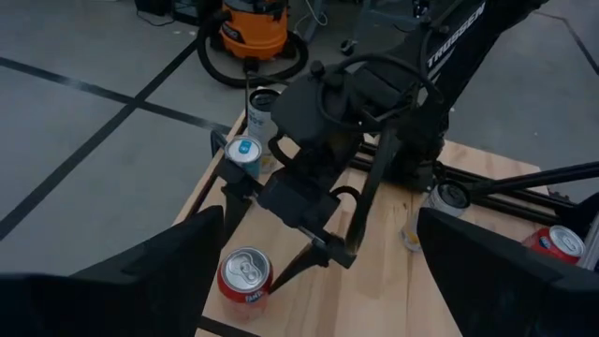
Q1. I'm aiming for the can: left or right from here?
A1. Left

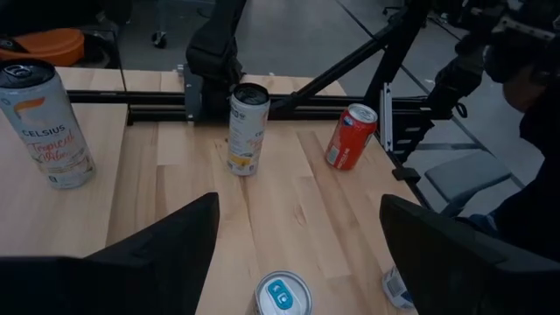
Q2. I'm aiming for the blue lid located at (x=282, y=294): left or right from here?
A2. Left

